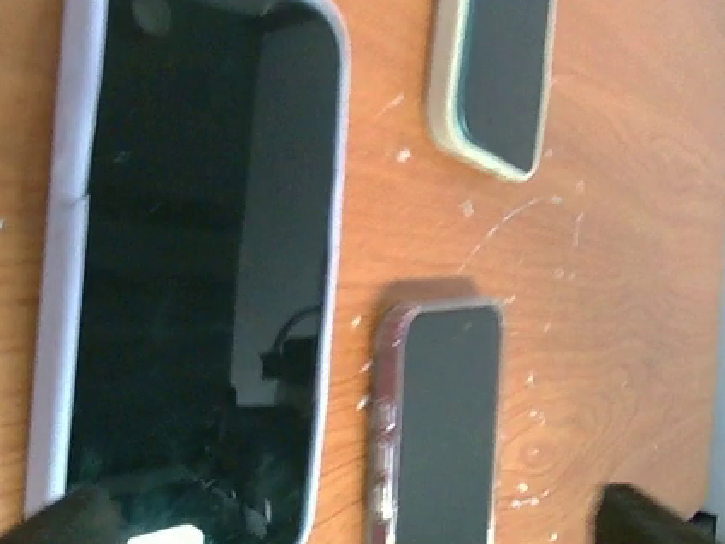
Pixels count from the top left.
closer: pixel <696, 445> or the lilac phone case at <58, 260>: the lilac phone case at <58, 260>
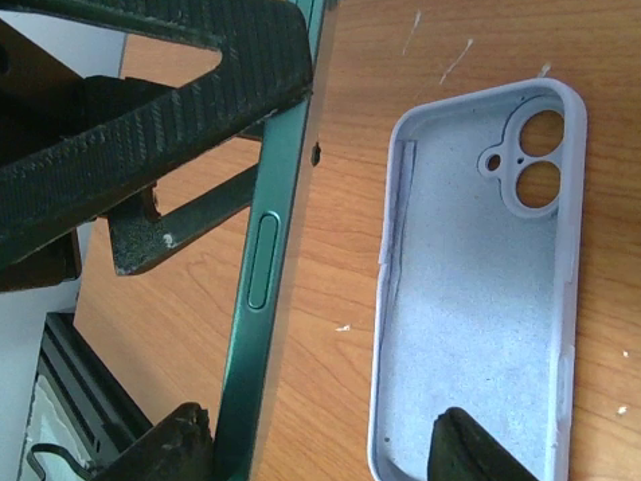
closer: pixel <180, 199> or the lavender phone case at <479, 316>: the lavender phone case at <479, 316>
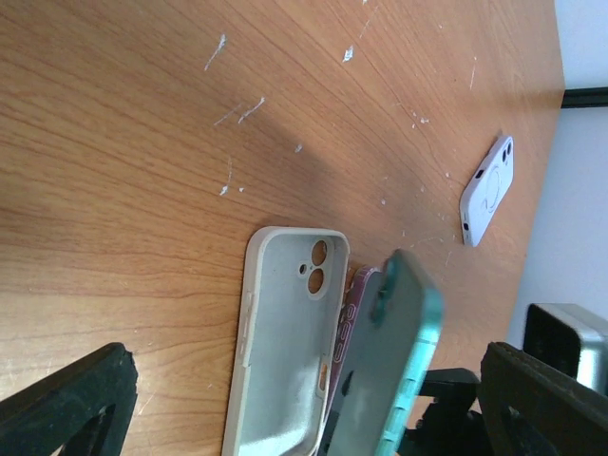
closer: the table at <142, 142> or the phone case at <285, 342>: the table
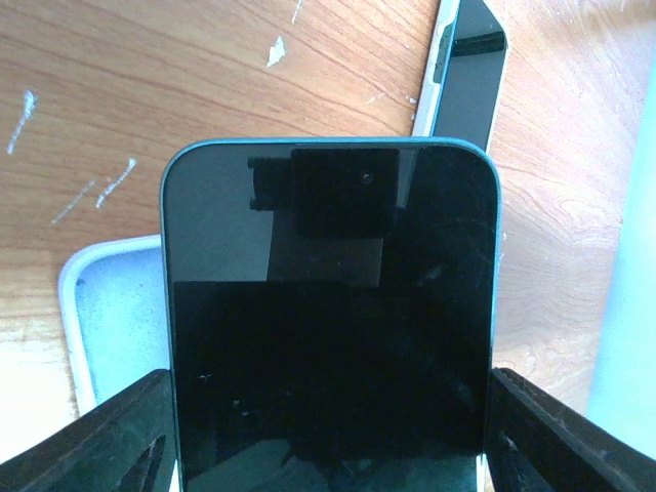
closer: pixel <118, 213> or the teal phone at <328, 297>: the teal phone at <328, 297>
